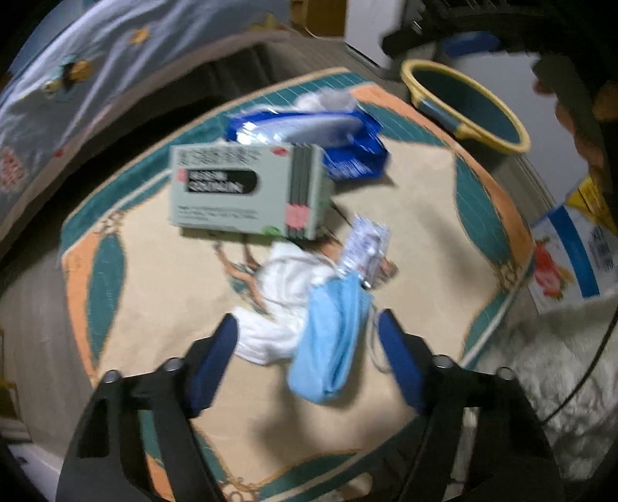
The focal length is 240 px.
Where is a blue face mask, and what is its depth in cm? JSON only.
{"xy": [340, 306], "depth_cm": 14.0}
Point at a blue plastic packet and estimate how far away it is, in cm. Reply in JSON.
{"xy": [348, 138], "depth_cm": 20.6}
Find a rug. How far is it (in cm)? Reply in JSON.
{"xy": [149, 288], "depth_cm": 17.5}
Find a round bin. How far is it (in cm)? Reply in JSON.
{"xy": [454, 100], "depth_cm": 36.7}
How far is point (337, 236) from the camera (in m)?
0.20
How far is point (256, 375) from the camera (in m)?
0.15
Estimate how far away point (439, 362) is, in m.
0.07
